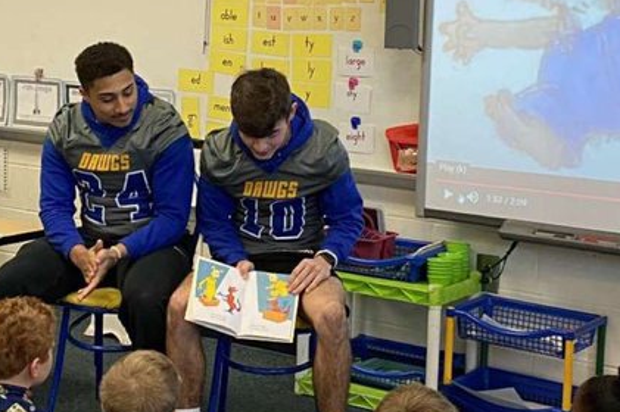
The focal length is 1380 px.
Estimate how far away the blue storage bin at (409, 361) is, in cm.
439.1
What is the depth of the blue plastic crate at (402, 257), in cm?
411.3
